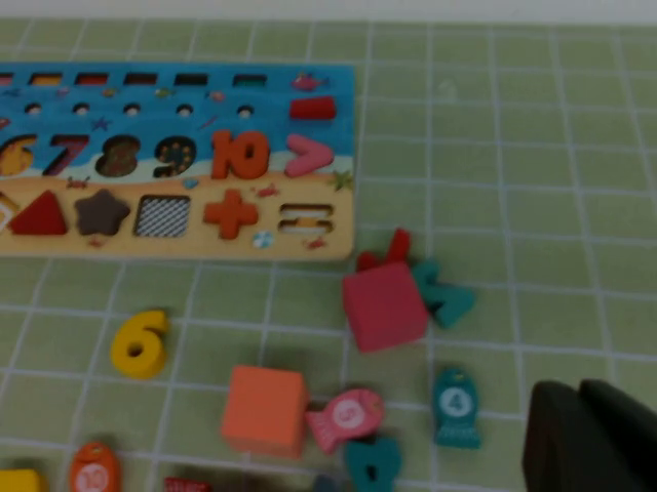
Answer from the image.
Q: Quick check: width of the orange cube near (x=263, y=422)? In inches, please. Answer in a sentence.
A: Side to side, the width of the orange cube near (x=263, y=422) is about 1.5 in.
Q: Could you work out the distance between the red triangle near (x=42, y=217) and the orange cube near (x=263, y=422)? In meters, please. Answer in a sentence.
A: Going straight from the red triangle near (x=42, y=217) to the orange cube near (x=263, y=422) covers 0.217 m.
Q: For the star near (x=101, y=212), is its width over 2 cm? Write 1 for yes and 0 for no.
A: 1
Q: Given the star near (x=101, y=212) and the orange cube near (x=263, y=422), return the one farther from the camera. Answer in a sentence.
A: Seen from the camera, of the star near (x=101, y=212) and the orange cube near (x=263, y=422) the further one is the star.
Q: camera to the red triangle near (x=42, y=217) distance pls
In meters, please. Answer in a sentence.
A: Seen from the camera, the red triangle near (x=42, y=217) lies at a depth of 0.411 m.
